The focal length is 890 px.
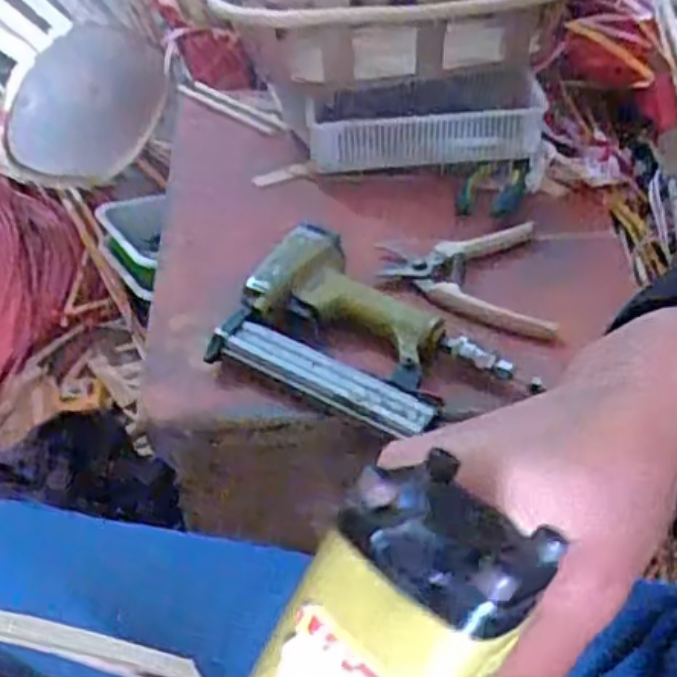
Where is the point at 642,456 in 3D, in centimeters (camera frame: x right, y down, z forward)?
(8.5, 3.3, 24.4)

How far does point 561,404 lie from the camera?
0.254 m

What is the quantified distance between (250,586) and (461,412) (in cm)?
29.0

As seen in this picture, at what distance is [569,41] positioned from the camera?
0.989m

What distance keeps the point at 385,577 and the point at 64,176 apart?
3.809ft

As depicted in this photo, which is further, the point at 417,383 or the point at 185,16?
the point at 185,16

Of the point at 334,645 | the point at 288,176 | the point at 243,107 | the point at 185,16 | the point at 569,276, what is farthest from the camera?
the point at 185,16

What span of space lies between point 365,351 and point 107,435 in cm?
36.9

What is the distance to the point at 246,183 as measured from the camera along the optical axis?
0.931 meters

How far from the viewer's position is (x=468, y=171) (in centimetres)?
94.9

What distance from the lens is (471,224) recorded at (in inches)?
34.94

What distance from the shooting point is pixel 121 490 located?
91.7 centimetres

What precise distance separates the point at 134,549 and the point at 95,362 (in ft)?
2.181

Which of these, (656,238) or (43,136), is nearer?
(656,238)

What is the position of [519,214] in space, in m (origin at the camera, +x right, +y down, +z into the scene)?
(0.176, -0.118, 0.879)

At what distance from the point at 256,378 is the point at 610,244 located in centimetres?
39.2

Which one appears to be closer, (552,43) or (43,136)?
(552,43)

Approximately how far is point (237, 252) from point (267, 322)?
20.0 cm

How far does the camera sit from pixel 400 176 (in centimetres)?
94.6

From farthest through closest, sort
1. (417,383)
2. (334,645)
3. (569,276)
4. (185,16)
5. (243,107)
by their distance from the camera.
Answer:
(185,16)
(243,107)
(569,276)
(417,383)
(334,645)

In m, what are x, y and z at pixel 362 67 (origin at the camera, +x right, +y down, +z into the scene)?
(0.028, -0.302, 1.050)

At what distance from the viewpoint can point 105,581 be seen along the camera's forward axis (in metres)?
0.443

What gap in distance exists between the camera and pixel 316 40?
98.6cm
